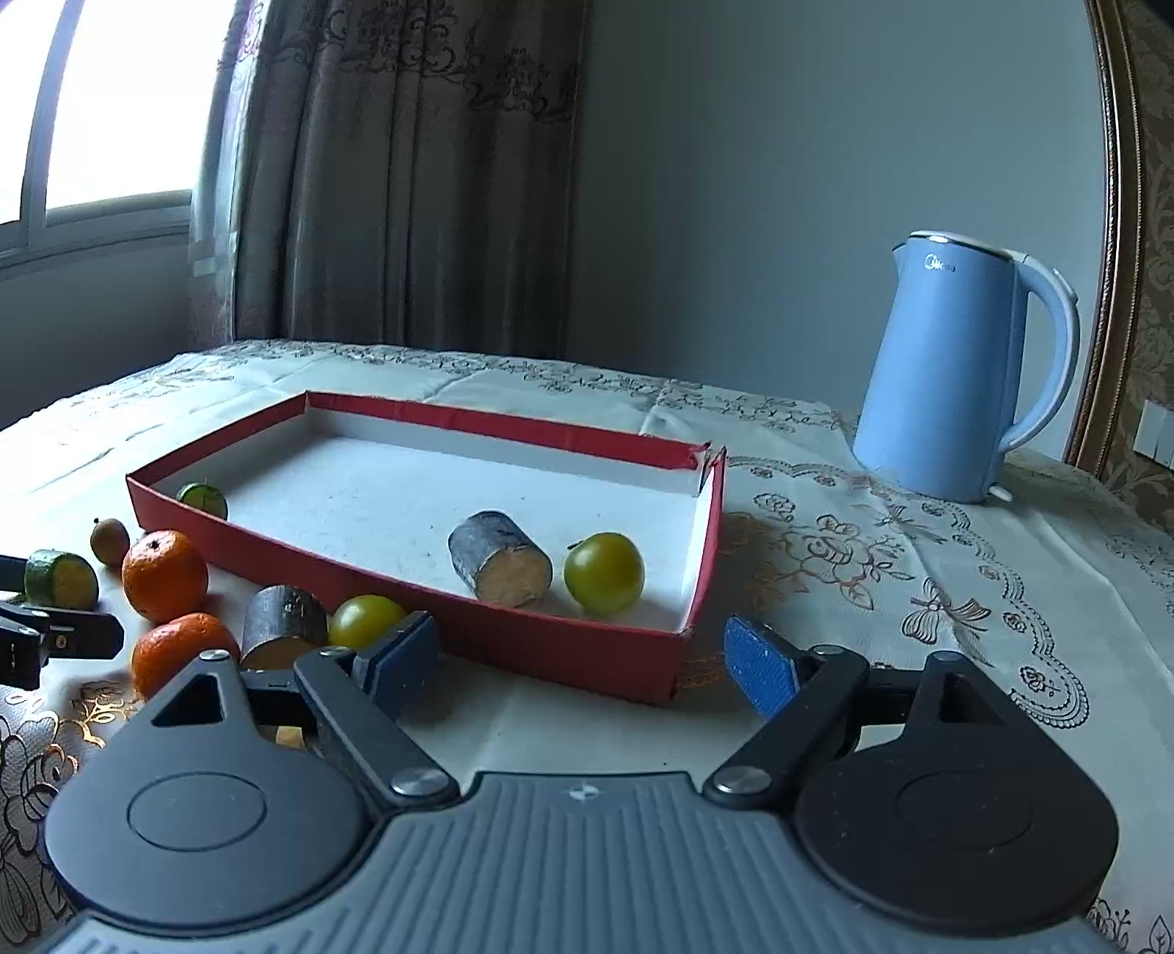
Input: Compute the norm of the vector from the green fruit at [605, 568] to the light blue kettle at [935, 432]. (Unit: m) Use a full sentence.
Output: Taking depth into account, the green fruit at [605, 568] and the light blue kettle at [935, 432] are 0.349 meters apart.
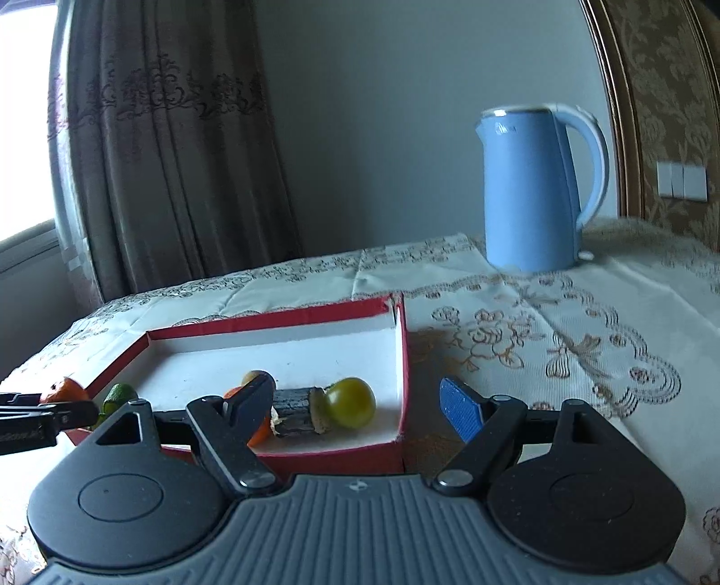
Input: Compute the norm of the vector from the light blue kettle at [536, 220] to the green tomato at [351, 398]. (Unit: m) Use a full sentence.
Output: Taking depth into account, the light blue kettle at [536, 220] and the green tomato at [351, 398] are 0.348 meters apart.
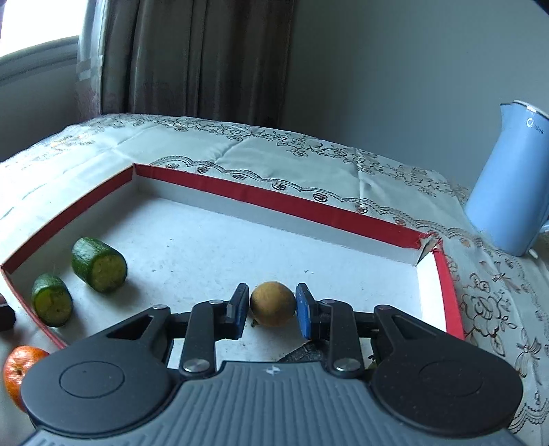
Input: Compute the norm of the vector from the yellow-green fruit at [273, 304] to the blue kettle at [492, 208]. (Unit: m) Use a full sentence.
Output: Taking depth into account, the yellow-green fruit at [273, 304] and the blue kettle at [492, 208] are 0.387 meters apart.
